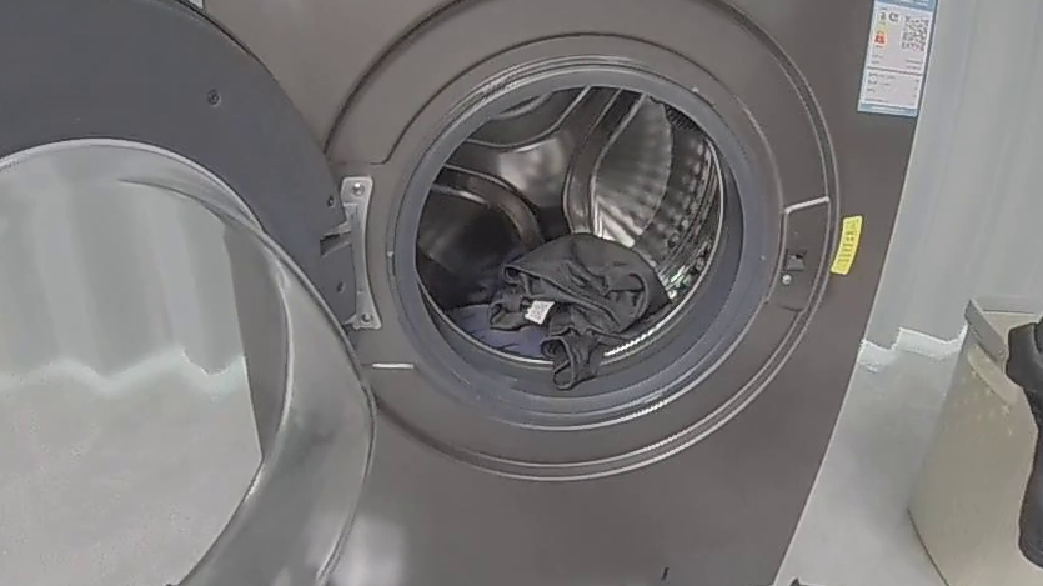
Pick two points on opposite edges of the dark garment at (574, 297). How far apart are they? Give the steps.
Real size ≈ 13.7 cm
Endpoints: (526, 250), (615, 337)
Size in pixels = sqrt((615 - 526)^2 + (337 - 250)^2) = 124 px
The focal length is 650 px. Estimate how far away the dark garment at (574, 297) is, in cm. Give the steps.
Depth = focal length * real size / size in pixels = 650 * 13.7 / 124 = 71.8 cm
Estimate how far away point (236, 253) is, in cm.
37.2
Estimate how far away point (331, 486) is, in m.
0.39
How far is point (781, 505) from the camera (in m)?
0.67
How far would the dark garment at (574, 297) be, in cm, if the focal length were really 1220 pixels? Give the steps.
Depth = focal length * real size / size in pixels = 1220 * 13.7 / 124 = 134.8 cm
